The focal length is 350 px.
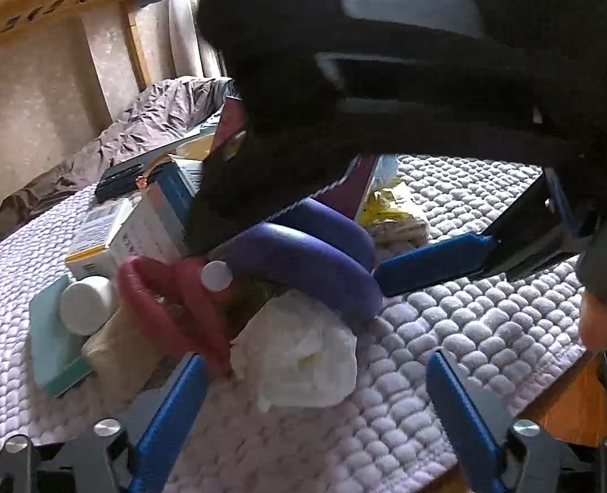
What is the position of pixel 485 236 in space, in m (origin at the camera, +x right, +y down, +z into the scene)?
(0.072, -0.005, 0.124)

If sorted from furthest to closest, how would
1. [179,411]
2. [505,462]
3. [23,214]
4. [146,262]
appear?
[23,214] > [146,262] > [179,411] > [505,462]

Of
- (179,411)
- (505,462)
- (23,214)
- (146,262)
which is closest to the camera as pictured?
(505,462)

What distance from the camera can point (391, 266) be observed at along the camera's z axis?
5.82 inches

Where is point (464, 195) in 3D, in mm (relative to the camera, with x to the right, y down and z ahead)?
(109, -36, 216)

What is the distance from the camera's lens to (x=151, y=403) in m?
0.083

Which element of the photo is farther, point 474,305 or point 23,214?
point 23,214

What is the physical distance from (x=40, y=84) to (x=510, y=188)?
266.0 cm

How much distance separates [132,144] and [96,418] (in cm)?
183.9

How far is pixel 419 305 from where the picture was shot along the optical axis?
152 mm

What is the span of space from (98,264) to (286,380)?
4.81 inches

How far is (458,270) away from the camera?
5.13 inches

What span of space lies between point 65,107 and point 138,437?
8.843 ft

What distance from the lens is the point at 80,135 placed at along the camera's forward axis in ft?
6.836

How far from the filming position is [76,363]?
136 mm

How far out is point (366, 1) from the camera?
41 millimetres

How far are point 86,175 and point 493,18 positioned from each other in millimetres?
1811

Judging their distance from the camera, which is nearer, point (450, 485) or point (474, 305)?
point (450, 485)

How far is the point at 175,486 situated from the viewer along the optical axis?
0.101 metres

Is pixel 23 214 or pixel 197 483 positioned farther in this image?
pixel 23 214

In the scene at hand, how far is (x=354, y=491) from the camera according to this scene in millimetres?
95

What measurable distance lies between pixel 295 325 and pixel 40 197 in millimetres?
1839

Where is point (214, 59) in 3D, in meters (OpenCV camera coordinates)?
(-0.716, -1.514, 2.439)
